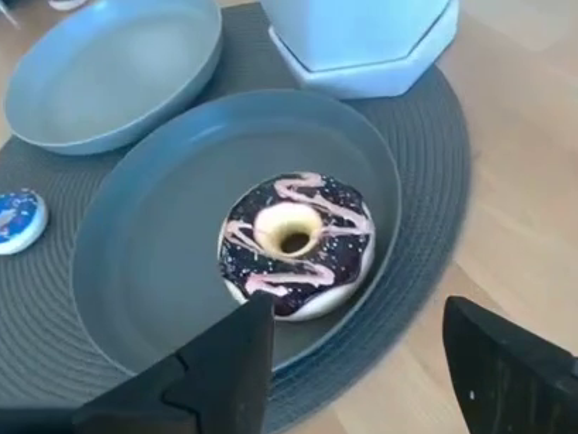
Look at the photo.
Query: Would it be a mistake to describe the blue sprinkled donut at x=12, y=219 as being to the right of the chocolate donut at x=297, y=233 in this photo?
1) yes
2) no
Result: 1
Query: If I push the dark plate at x=149, y=290 from its right side, will it move toward the centre or away from the centre of the photo?
1) away from the centre
2) toward the centre
Result: 1
Query: In a horizontally flipped print of this photo, which half, left or right, should you tell a friend to check for the blue sprinkled donut at x=12, y=219?
1) right
2) left
Result: 1
